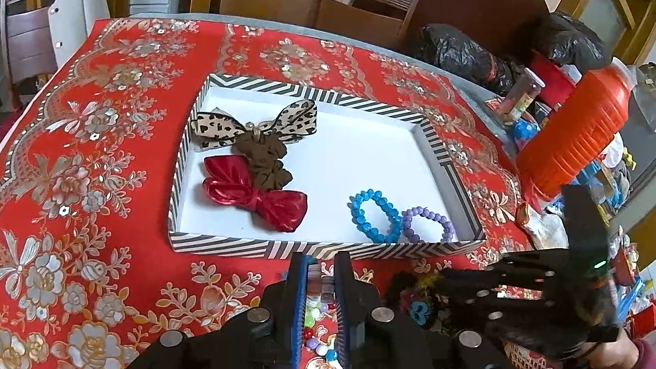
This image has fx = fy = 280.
* **more remote of the leopard bow at (299, 122) and the red bow at (276, 200):** the leopard bow
* **the red bow at (276, 200) width:** 0.049 m
* **the striped tray at (322, 247) vs the brown scrunchie at (266, 159) nearer:** the striped tray
